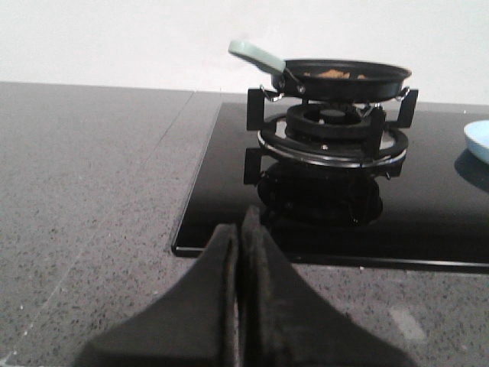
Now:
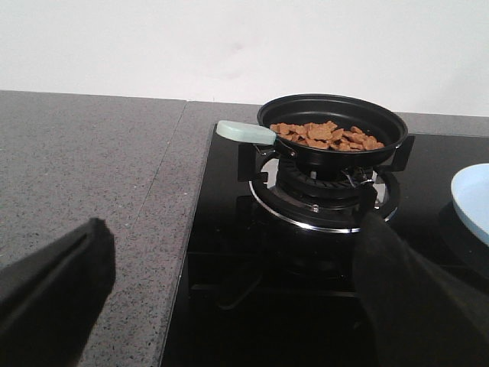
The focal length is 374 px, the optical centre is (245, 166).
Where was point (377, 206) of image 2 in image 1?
[385, 149]
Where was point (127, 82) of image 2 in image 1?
[137, 73]
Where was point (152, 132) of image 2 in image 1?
[161, 108]
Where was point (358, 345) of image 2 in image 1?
[376, 238]
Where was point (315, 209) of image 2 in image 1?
[325, 148]
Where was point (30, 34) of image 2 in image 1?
[48, 26]
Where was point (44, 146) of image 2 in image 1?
[56, 115]
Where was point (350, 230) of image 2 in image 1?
[360, 164]
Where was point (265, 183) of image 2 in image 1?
[274, 133]
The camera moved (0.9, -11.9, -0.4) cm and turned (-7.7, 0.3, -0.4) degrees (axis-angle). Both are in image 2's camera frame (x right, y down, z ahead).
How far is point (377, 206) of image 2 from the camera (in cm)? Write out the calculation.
In image 1: (385, 149)
Lens distortion: small
With the camera's turn undone = (385, 149) rotated by (7.7, -0.3, 0.4) degrees = (385, 99)
Parallax in y = 99 − 206 = -107 px
Pixels from centre = 99 − 166 = -67 px
Depth = (focal length × move down − pixels from centre × move ahead) / parallax = (374 × (-11.9) − (-67) × (-0.4)) / (-107) = (-4450.6 − 26.8) / (-107) = -4477.4 / (-107) = 41.8 cm
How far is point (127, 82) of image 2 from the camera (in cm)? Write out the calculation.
In image 1: (137, 73)
Lens distortion: small
With the camera's turn undone = (137, 73) rotated by (7.7, -0.3, 0.4) degrees = (131, 16)
Parallax in y = 16 − 82 = -66 px
Pixels from centre = 16 − 166 = -150 px
Depth = (focal length × move down − pixels from centre × move ahead) / parallax = (374 × (-11.9) − (-150) × (-0.4)) / (-66) = (-4450.6 − 60) / (-66) = -4510.6 / (-66) = 68.3 cm
